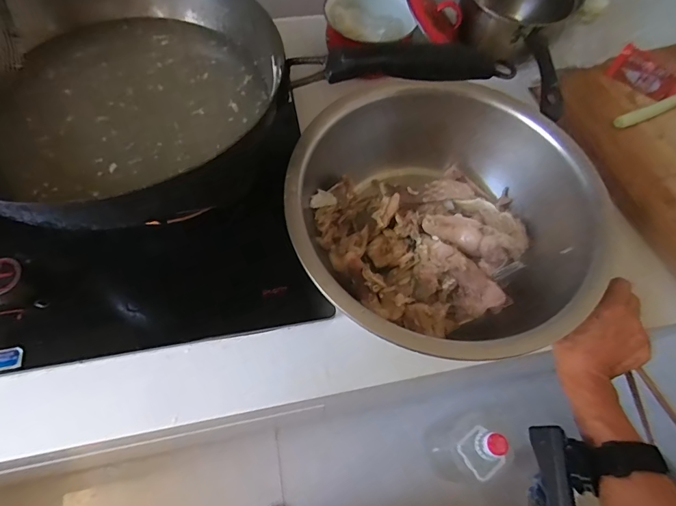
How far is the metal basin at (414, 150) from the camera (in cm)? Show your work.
Edges: (284, 216), (610, 216)
Actual span ≈ 36.8 cm
Span in the image = 610 - 284 = 326 px
Focal length ≈ 400 px
Distance = focal length × actual span / span in the image = 400 × 36.8 / 326 = 45.2 cm
